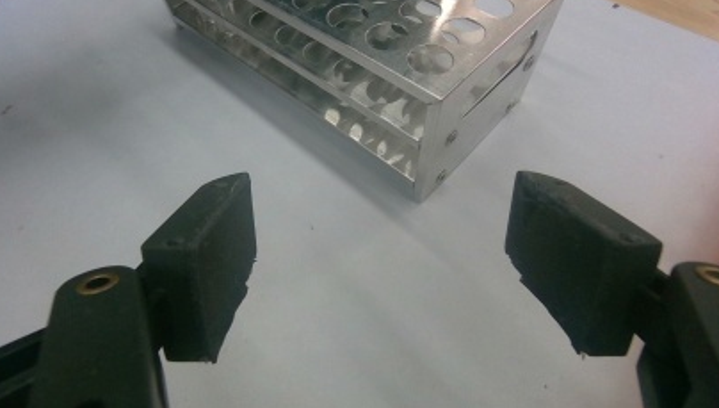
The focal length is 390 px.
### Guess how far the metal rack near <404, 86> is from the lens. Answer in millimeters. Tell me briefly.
Estimated at 156 mm.

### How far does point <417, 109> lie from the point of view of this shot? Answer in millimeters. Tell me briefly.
177 mm from the camera.

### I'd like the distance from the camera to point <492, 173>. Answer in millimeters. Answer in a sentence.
That's 217 mm.

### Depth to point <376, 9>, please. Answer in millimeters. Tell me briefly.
Depth: 175 mm.

